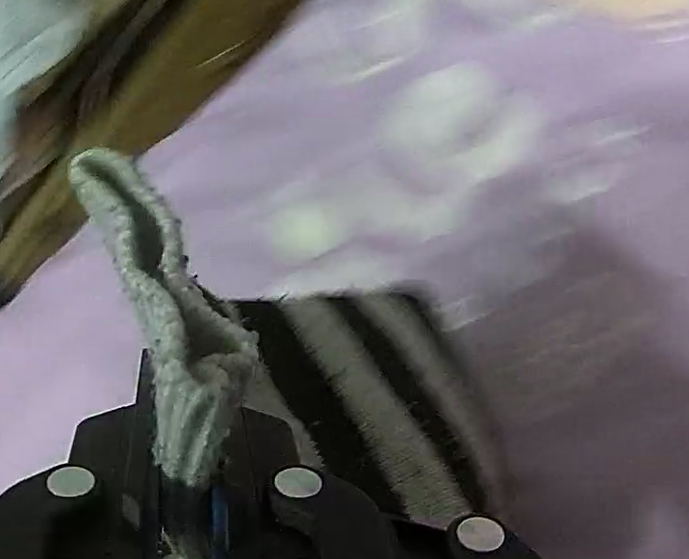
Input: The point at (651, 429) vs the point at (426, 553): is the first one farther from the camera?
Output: Yes
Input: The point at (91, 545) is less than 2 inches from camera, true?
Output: No
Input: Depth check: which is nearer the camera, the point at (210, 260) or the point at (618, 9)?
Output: point at (618, 9)
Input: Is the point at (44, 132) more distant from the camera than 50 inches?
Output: No
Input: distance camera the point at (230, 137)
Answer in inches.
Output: 14.3
